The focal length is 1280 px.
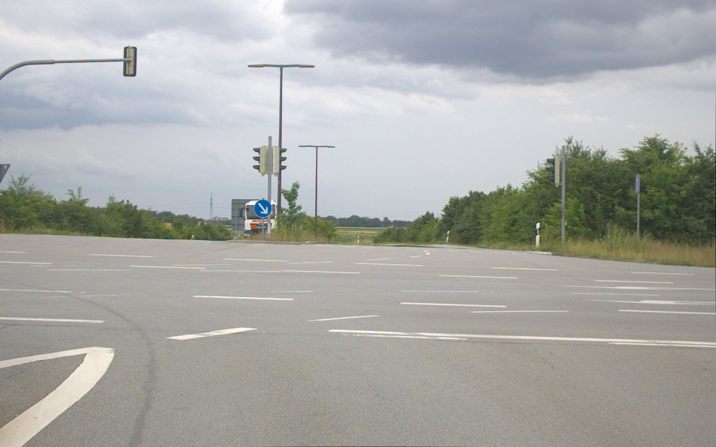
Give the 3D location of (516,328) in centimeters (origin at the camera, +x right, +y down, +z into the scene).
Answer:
(191, 129, 1513)

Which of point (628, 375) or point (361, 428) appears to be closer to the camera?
point (361, 428)

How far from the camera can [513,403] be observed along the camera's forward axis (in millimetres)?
9820

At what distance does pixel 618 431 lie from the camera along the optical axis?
863 cm

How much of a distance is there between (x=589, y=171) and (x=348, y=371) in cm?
3942

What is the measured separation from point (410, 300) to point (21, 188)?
4321 cm

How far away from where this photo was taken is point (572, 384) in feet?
35.8

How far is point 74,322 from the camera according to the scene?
46.7ft

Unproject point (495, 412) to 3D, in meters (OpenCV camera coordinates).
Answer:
(1.02, 1.40, 9.29)

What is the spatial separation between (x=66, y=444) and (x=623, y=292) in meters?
14.5

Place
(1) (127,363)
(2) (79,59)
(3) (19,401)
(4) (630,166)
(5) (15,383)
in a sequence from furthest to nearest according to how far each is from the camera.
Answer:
(4) (630,166)
(2) (79,59)
(1) (127,363)
(5) (15,383)
(3) (19,401)

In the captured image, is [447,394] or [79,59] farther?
[79,59]

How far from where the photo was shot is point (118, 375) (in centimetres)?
1045

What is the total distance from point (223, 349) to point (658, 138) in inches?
1584

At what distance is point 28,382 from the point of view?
32.5ft

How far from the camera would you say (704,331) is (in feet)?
50.2

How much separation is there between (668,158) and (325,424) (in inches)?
1590

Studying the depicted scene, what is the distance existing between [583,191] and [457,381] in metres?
40.2

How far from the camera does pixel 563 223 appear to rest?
49333 mm

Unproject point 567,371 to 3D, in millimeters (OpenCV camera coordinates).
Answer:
(1926, 1382, 11645)

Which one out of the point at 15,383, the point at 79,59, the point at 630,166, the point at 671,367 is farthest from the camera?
the point at 630,166

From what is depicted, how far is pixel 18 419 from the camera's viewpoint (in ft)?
27.6

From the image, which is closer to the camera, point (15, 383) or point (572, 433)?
point (572, 433)
